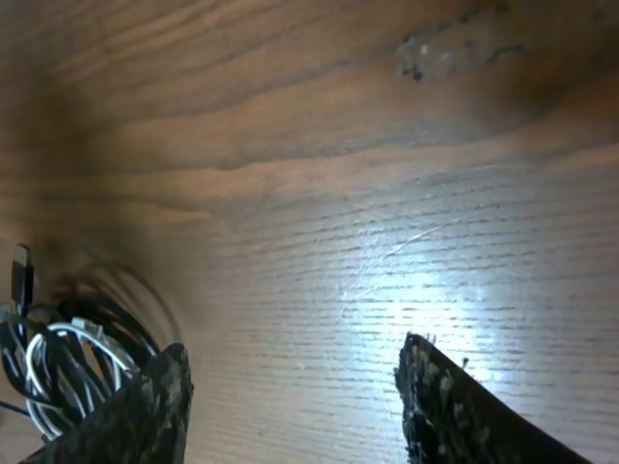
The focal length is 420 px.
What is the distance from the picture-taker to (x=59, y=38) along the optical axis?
0.20 meters

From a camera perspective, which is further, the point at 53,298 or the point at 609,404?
the point at 53,298

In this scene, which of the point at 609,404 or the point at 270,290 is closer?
the point at 609,404

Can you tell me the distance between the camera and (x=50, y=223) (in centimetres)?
24.8

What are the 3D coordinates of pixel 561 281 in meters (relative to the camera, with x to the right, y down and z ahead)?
(0.085, 0.017, 0.146)

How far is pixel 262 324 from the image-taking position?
207 millimetres

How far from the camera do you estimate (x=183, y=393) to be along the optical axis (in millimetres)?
96

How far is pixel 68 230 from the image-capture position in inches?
9.55

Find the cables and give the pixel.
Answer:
(57, 355)

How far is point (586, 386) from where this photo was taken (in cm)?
15.5

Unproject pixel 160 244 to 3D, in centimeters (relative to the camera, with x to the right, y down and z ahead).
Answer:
(-7.9, 0.6, 21.6)

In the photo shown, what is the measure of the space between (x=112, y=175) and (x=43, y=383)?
157mm

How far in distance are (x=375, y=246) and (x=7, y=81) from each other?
22.1 centimetres

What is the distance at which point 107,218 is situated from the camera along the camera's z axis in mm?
226

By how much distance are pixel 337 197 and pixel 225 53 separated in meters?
0.07

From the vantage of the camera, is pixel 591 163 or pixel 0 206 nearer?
pixel 591 163

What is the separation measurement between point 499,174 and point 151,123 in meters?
0.15

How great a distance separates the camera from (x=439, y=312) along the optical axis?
168 mm
